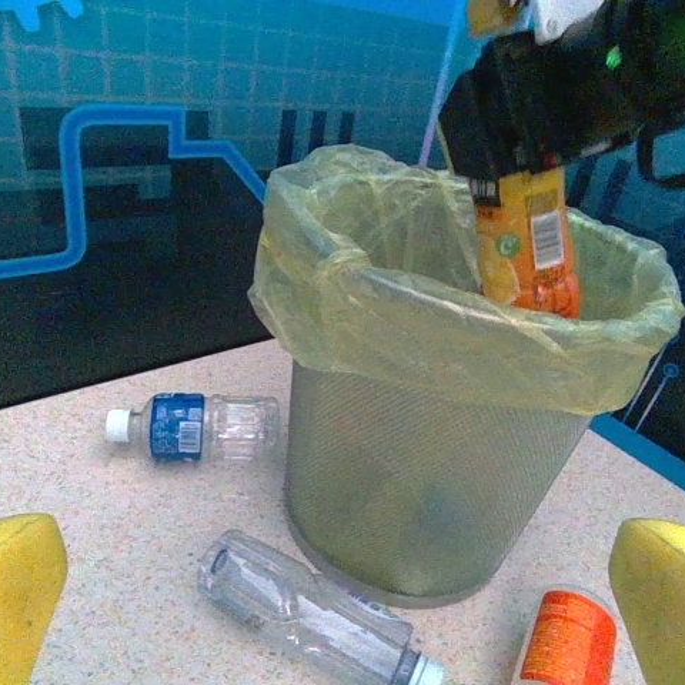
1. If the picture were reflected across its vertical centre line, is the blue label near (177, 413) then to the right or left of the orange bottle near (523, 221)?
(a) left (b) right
b
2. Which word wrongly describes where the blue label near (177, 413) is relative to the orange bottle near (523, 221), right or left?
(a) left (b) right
b
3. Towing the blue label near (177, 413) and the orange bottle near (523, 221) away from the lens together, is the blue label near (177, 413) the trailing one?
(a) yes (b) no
b
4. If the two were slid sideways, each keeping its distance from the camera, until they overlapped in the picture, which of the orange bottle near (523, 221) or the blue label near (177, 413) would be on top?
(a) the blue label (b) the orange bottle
b
